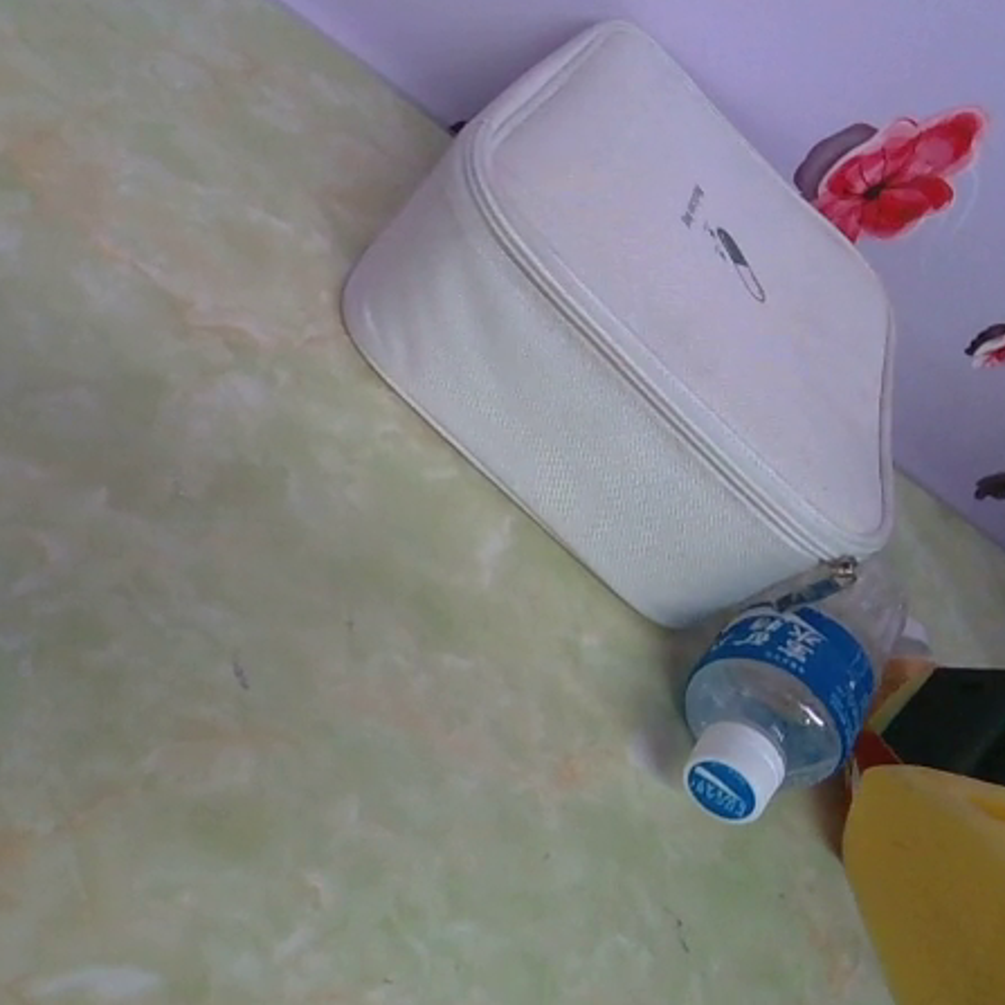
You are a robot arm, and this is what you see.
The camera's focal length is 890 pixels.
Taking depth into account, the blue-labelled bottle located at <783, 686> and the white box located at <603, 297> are 0.16 metres apart.
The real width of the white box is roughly 0.21 metres.
